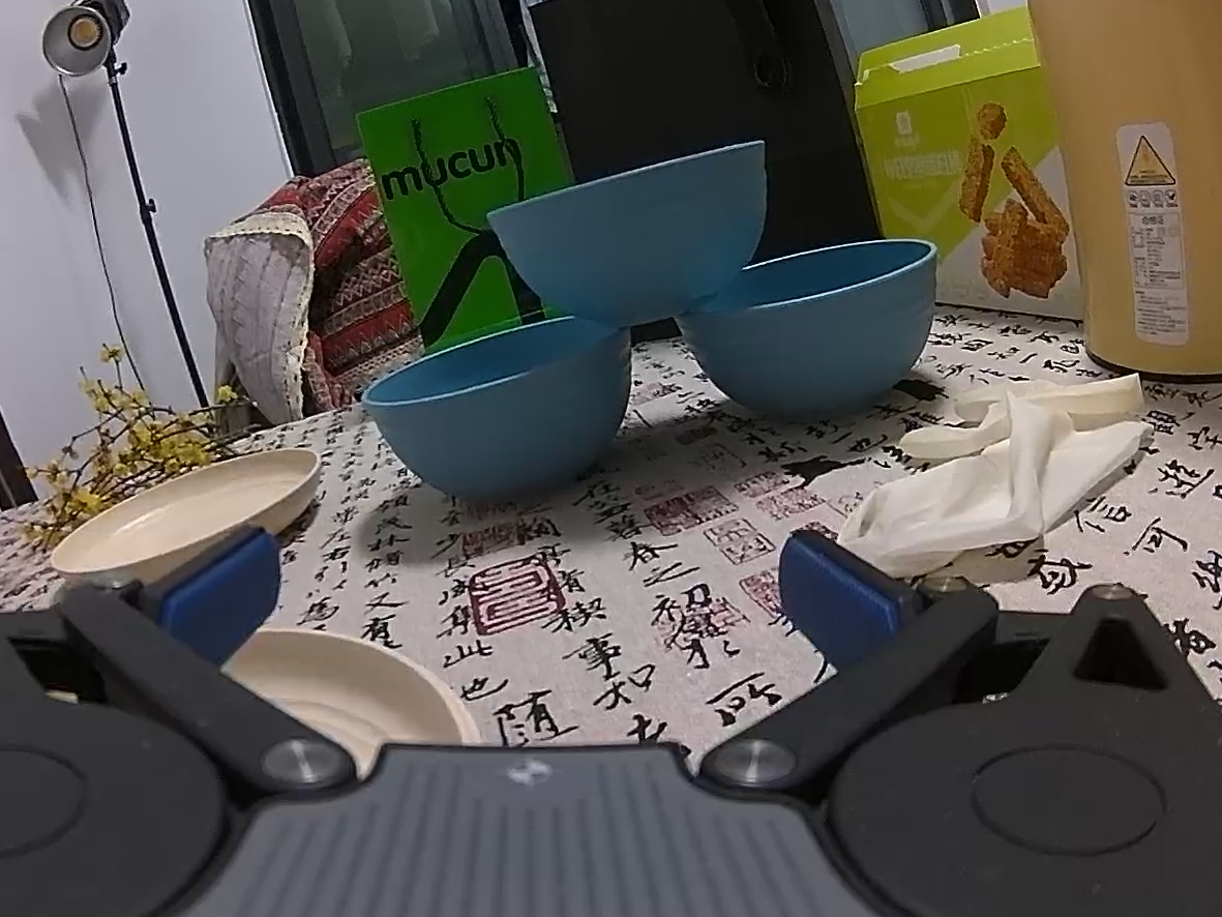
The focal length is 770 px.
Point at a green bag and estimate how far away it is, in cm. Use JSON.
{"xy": [464, 150], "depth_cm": 68.9}
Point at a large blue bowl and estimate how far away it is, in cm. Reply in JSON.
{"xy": [624, 248], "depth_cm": 35.1}
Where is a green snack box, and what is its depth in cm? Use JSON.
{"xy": [957, 122], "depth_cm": 44.9}
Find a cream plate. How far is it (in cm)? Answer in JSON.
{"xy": [205, 505], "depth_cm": 54.5}
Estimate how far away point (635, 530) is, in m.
0.334
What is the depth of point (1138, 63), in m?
0.244
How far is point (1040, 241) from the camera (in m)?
0.408
